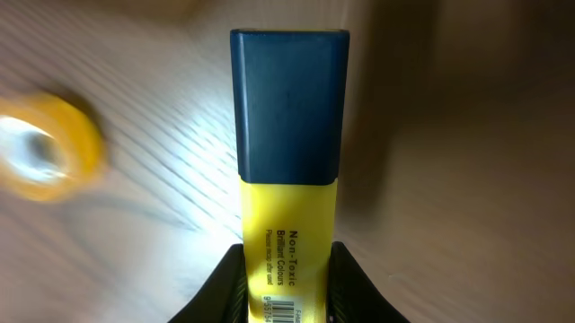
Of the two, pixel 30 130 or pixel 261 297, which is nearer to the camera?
pixel 261 297

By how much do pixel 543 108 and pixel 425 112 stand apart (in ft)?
0.145

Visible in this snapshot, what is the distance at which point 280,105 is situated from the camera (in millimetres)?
62

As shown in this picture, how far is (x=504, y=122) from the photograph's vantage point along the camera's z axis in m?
0.119

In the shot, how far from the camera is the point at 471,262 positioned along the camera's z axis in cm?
14.3

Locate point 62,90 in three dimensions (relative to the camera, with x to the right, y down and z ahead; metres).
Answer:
(-0.113, -0.036, 0.147)

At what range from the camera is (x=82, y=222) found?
0.574 ft

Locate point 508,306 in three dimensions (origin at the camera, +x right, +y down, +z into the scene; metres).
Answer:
(0.114, 0.075, 0.147)

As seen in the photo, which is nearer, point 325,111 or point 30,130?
point 325,111

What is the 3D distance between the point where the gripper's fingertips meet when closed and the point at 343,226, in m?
0.060

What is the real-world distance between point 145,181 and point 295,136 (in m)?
0.123

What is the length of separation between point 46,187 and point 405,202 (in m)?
0.189

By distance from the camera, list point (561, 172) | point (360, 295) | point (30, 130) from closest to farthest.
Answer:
point (360, 295), point (561, 172), point (30, 130)

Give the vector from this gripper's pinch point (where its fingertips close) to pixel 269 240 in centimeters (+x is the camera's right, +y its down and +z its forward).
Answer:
(-0.4, -1.4, -2.1)

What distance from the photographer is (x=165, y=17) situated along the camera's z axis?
0.127m

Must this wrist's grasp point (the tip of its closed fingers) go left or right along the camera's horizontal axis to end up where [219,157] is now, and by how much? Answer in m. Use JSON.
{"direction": "left", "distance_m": 0.032}

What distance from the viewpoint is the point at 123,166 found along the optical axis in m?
0.157

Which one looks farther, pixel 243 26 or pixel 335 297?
pixel 243 26

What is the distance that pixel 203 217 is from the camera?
0.525 ft

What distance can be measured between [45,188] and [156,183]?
6.2 centimetres

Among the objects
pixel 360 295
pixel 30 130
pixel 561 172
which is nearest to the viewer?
pixel 360 295

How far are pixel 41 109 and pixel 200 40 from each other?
0.287ft

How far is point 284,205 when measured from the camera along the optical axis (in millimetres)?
70

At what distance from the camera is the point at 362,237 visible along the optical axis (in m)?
0.148

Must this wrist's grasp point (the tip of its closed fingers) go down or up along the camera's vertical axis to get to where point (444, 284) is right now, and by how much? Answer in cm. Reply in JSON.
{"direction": "down", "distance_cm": 3.0}

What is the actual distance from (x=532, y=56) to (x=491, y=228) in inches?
2.98

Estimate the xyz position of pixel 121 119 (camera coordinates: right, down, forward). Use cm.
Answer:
(-8.3, -2.1, 14.7)
